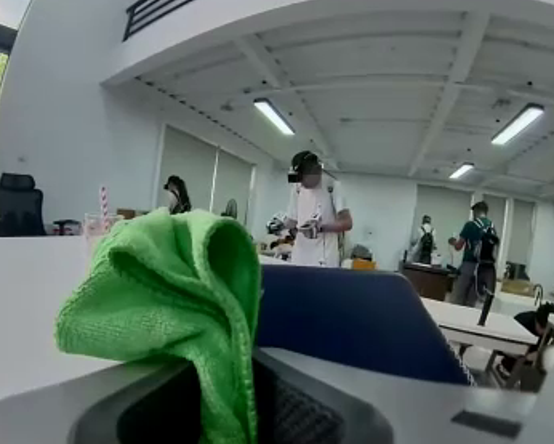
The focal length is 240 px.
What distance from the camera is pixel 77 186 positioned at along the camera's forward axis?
7.570 ft

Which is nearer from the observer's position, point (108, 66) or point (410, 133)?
point (108, 66)

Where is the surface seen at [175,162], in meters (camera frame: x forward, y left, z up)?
(3.837, 1.704, 1.043)

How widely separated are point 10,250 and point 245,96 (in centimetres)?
345.0

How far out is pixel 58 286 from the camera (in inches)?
8.88

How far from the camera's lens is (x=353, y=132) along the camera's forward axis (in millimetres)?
4346

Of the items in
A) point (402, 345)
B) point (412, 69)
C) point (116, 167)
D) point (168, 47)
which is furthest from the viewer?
point (116, 167)

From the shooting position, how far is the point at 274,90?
275.8cm

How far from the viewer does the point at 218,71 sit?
107.11 inches

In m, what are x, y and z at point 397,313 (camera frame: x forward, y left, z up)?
(0.242, -0.129, -0.093)

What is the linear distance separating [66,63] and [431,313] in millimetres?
4149

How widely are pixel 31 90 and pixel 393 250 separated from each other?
6.76 meters

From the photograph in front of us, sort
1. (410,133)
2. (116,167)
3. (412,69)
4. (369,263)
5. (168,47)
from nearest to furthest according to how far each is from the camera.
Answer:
(168,47), (412,69), (116,167), (410,133), (369,263)

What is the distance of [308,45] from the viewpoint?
7.180 ft

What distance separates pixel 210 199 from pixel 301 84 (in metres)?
2.86

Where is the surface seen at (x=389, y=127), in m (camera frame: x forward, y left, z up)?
(3.920, -1.919, 1.554)

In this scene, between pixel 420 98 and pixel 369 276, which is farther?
pixel 420 98

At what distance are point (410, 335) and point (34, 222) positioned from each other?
8.383 feet

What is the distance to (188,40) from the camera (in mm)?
1792

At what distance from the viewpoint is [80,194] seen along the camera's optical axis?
2.36 meters

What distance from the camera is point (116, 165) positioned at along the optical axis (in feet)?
9.09

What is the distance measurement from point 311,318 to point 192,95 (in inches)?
157.16

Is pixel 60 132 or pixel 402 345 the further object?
pixel 60 132
